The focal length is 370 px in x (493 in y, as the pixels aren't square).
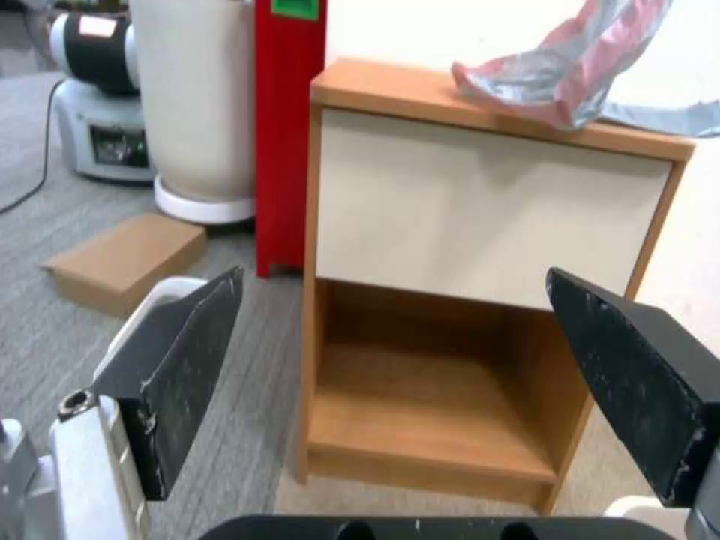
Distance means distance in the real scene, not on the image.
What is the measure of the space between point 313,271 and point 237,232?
0.764 metres

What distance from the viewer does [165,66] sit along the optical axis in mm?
898

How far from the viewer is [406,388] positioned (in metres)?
0.634

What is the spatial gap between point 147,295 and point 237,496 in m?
0.450

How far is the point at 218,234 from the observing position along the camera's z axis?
3.609ft

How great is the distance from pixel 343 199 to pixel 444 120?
0.121 m

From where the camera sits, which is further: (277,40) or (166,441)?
(277,40)

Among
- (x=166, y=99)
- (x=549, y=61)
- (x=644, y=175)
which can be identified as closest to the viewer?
(x=549, y=61)

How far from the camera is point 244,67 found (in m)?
0.909

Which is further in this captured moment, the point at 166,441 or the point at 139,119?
the point at 139,119

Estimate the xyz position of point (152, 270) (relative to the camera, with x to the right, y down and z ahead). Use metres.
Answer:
(-0.476, 0.001, 0.835)

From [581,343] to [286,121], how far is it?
0.807 meters

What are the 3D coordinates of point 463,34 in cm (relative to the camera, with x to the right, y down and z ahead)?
(18.2, -31.2, 64.3)

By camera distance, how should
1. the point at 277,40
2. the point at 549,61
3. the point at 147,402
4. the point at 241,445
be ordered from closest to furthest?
the point at 147,402
the point at 549,61
the point at 241,445
the point at 277,40

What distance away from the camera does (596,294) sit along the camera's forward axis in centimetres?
9.9

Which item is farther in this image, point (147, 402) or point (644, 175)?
point (644, 175)

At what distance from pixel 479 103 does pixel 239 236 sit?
34.87 inches

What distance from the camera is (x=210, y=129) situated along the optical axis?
0.941 m

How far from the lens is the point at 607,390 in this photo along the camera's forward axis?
95mm

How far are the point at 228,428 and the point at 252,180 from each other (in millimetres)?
578

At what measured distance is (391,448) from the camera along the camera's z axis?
544mm

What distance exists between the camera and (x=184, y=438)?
0.091 meters

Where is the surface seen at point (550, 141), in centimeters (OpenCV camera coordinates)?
(19.0, -9.6, 36.4)
